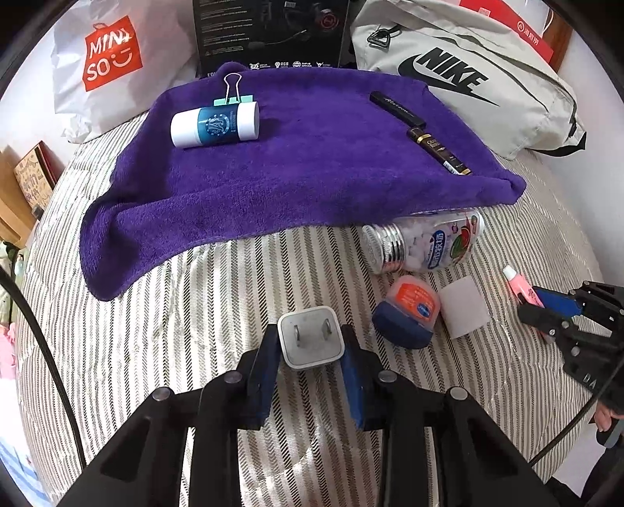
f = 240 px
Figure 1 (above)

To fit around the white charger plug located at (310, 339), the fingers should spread 2.7 centimeters.
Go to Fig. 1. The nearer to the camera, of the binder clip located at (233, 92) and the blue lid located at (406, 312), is the blue lid.
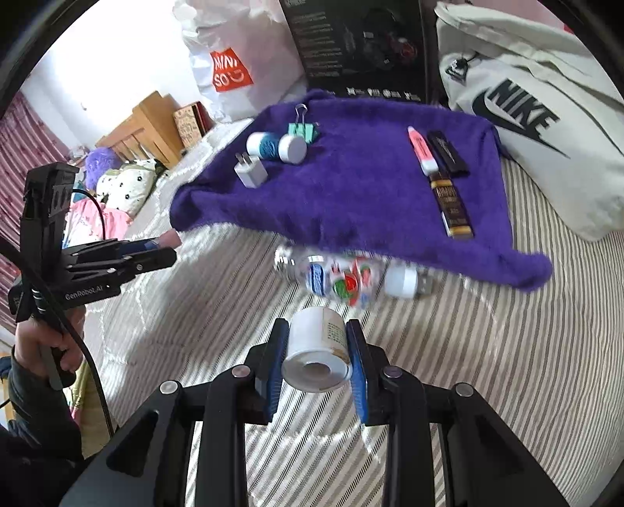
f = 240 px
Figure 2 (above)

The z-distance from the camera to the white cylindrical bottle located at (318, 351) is 8.7 centimeters.
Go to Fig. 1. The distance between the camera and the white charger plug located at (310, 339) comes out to 10.1 centimeters.
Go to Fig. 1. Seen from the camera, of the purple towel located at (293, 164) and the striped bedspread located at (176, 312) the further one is the purple towel.
